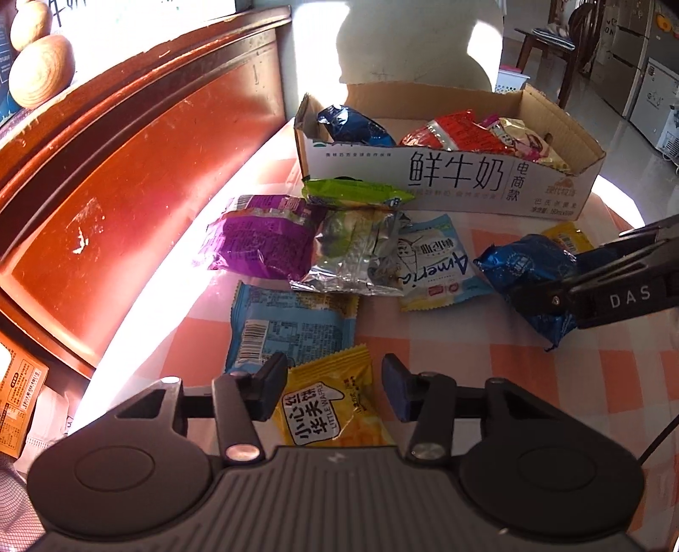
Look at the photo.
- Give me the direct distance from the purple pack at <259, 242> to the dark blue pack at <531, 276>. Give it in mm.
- Around 183 mm.
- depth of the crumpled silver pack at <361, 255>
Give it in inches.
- Around 7.8 in.
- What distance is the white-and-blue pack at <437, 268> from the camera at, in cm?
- Around 21.7 cm.
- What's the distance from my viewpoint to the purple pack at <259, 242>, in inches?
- Around 8.6 in.
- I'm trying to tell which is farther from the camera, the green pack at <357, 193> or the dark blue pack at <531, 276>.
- The green pack.
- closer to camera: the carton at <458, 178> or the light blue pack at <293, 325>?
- The light blue pack.
